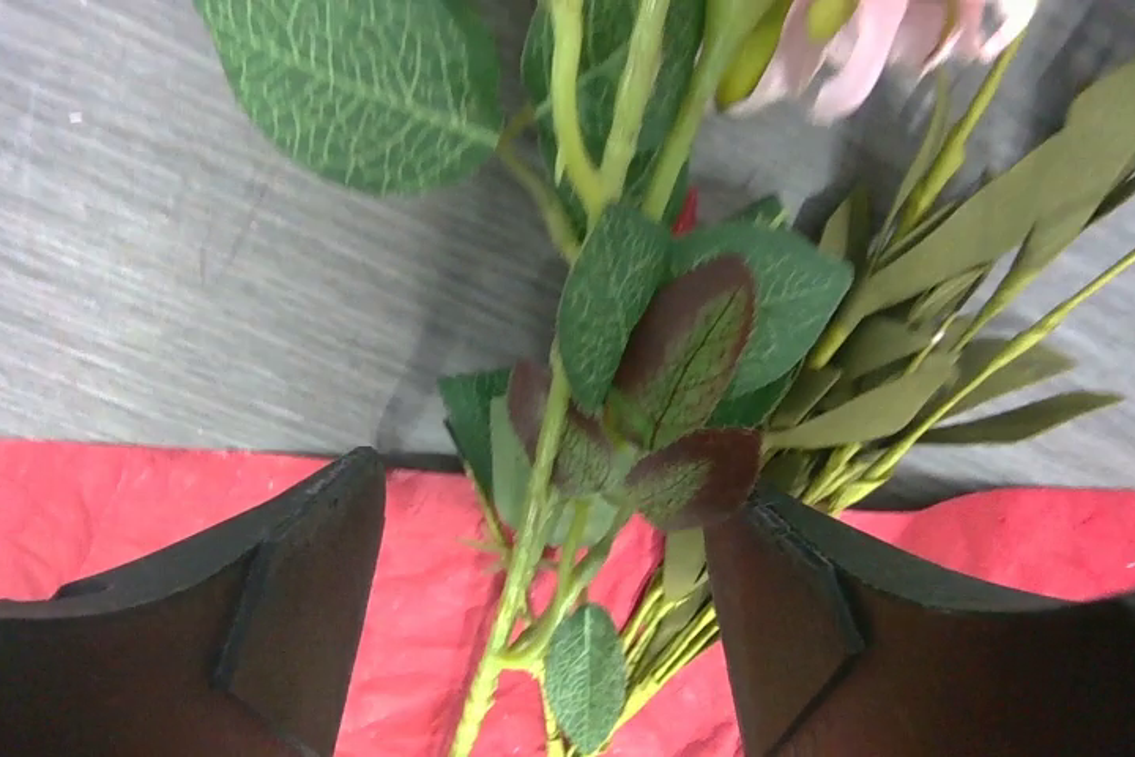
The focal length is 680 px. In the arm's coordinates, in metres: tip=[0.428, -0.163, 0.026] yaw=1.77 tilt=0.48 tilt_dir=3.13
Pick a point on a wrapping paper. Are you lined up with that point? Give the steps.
Wrapping paper: at (13, 516)
Going straight down, the gripper lands at: (538, 464)
Offset right in the image ≈ -0.117 m
Offset up in the image ≈ -0.010 m
Image right, in the arm's axes = (cos(yaw), sin(yaw)) = (cos(1.77), sin(1.77)) = (-0.198, 0.980)
Image up, in the arm's axes = (-sin(yaw), cos(yaw)) = (-0.980, -0.198)
Move = offset right × image right + offset up × image up = -0.117 × (-0.198, 0.980) + (-0.010) × (-0.980, -0.198) = (0.033, -0.113) m
New position = tip + move = (0.428, -0.163) + (0.033, -0.113) = (0.461, -0.276) m
Distance to move = √(0.033² + (-0.113)²) = 0.118 m
Lined up (within 0.02 m)? 0.118 ≥ 0.02, so no
